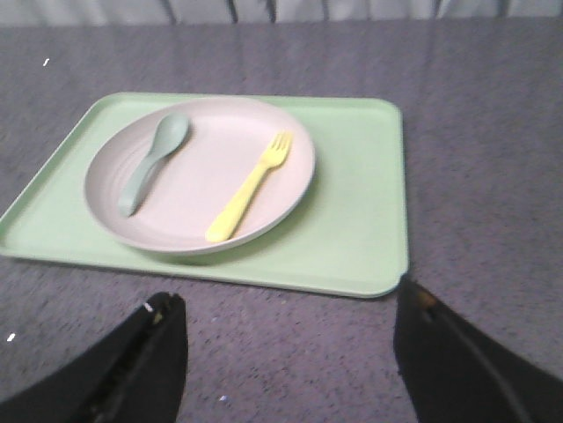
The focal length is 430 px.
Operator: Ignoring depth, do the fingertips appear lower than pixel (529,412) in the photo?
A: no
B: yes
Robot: A
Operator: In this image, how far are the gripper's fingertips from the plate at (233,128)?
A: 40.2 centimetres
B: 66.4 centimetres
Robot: A
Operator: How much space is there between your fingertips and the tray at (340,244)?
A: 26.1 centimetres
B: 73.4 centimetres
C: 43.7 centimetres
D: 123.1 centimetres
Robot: A
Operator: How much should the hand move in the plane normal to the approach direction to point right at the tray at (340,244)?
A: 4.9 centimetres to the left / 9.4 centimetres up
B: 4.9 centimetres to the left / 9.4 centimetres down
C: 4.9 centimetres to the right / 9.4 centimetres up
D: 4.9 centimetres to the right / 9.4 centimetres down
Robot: D
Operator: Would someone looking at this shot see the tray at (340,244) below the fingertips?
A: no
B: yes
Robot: A
